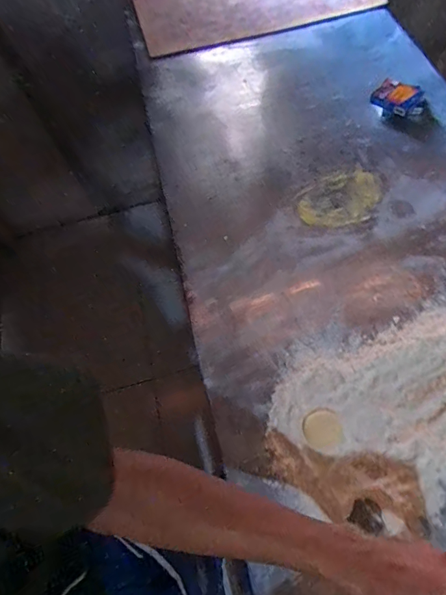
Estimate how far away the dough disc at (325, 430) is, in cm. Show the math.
Edges: (322, 409), (322, 451)
True span: about 5.5 cm
Span in the image = 451 - 409 = 42 px
Focal length: about 400 px
Distance from the camera = focal length * true span / span in the image = 400 * 5.5 / 42 = 52.4 cm
